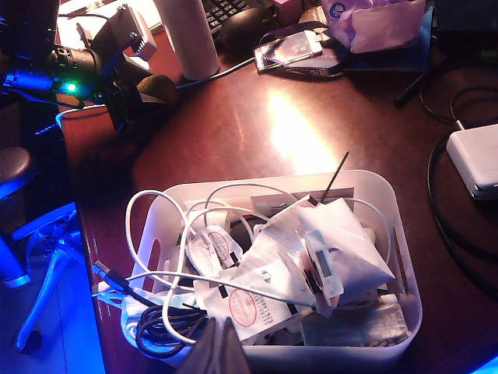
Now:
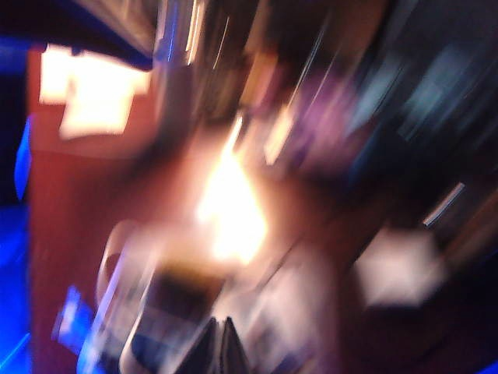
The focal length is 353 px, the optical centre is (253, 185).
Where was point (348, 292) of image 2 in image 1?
[440, 184]
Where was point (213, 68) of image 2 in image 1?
out of view
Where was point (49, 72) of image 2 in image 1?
[64, 32]
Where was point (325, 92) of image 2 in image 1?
out of view
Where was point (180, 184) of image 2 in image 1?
[215, 109]
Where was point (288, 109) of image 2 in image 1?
out of view
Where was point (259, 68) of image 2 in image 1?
out of view
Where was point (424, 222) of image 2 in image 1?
out of view
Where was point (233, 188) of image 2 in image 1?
[275, 97]
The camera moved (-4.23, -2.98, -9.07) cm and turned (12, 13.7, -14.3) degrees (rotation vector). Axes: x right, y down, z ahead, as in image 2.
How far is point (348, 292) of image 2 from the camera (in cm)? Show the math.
Same point in image 1: (440, 184)
Lens distortion: small
Corrected for the turn = (440, 184) rotated by (-12, -13.7, 14.3) degrees = (333, 289)
Disparity in x = 333 - 348 = -15 px
Pixels from centre = 333 - 253 = 80 px
Depth = (focal length * move right - pixels from centre * move ahead) / disparity = (353 * (-4.23) - 80 * (-9.07)) / (-15) = (-1493.19 - (-725.6)) / (-15) = -767.59 / (-15) = 51.2 cm
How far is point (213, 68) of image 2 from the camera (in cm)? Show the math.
Same point in image 1: out of view, so can't triangulate
Estimated depth ≈ 89.9 cm
